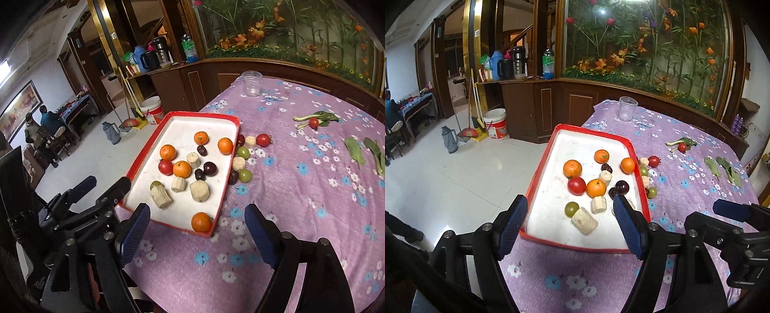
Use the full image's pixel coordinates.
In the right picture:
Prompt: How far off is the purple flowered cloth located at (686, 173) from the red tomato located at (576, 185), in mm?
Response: 334 mm.

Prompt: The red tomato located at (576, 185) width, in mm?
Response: 32 mm.

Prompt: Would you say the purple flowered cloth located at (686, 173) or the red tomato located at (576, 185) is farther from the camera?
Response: The purple flowered cloth.

